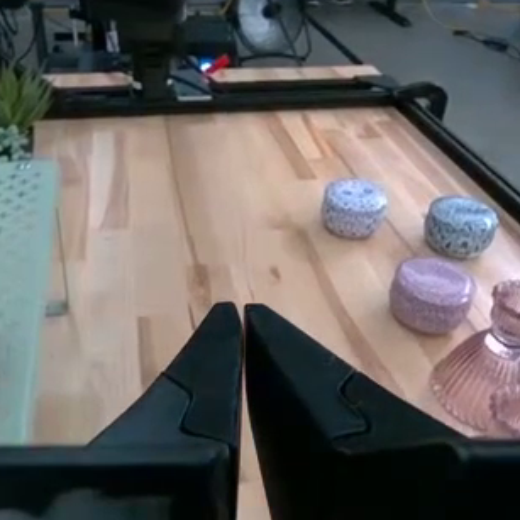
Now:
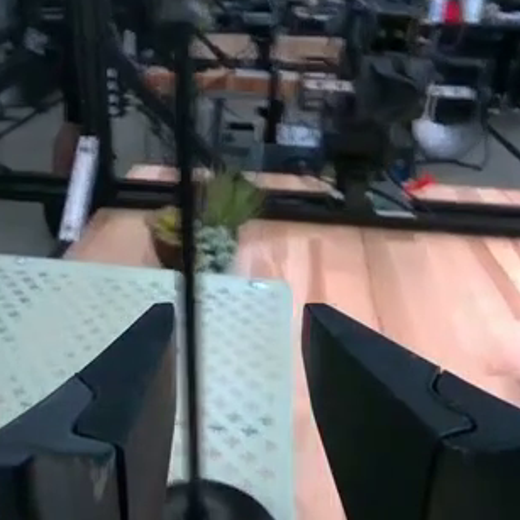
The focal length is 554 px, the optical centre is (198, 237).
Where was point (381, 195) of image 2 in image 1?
[183, 82]
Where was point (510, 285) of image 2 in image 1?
[296, 150]
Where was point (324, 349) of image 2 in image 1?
on the gripper
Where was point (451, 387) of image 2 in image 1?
on the gripper
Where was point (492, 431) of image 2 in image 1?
on the gripper
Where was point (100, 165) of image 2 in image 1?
out of view
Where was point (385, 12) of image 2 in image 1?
out of view
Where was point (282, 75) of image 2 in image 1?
out of view
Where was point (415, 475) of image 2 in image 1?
on the gripper
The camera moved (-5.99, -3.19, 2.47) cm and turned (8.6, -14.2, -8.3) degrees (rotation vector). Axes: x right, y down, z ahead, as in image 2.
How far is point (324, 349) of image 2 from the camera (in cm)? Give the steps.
In image 1: it moves with the camera, so can't triangulate
Estimated depth ≈ 9.3 cm
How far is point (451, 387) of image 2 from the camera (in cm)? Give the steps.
In image 1: it moves with the camera, so can't triangulate
Estimated depth ≈ 7.2 cm
